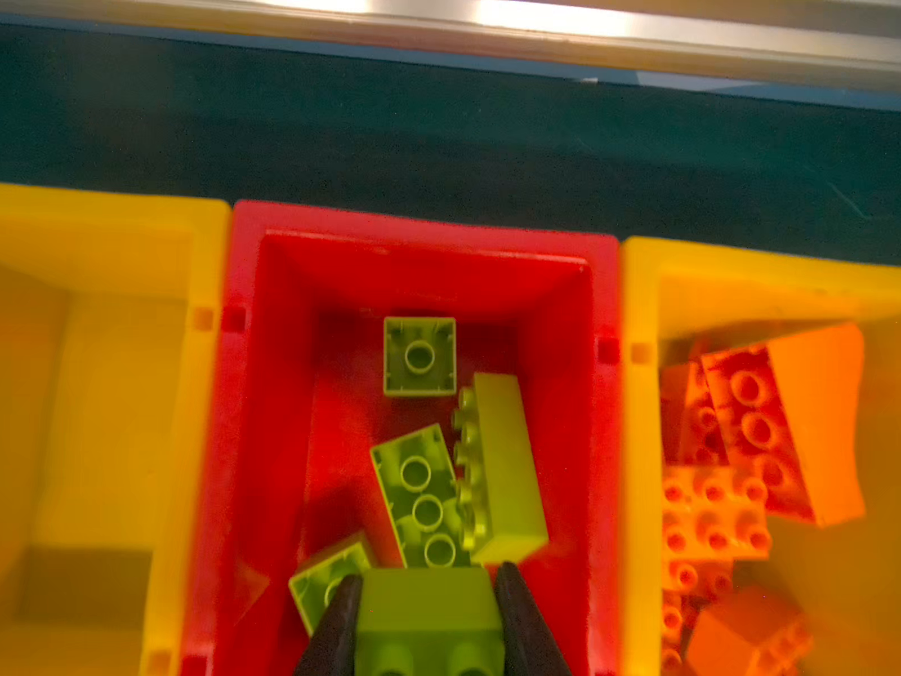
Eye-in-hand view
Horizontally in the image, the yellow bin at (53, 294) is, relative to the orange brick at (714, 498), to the left.
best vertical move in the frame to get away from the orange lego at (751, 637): up
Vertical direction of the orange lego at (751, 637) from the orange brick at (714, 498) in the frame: down
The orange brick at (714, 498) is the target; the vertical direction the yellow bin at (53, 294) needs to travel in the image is down.
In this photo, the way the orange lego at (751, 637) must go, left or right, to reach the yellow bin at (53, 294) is left.
